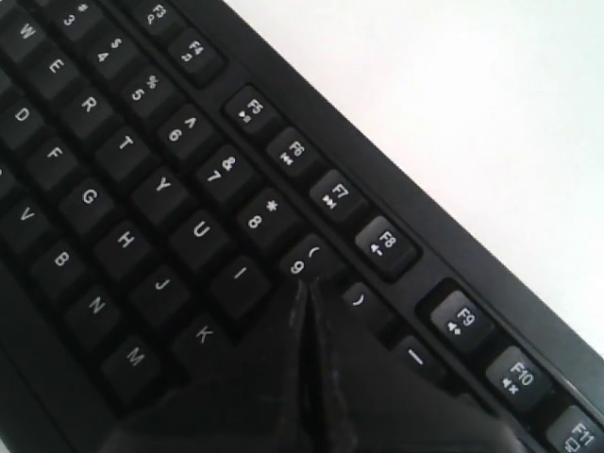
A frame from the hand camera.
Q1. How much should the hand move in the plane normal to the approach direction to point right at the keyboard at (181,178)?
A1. left: 1.5 in and up: 1.3 in

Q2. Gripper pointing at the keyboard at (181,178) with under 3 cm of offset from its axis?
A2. nope

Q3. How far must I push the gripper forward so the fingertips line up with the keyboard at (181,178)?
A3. about 1.4 in

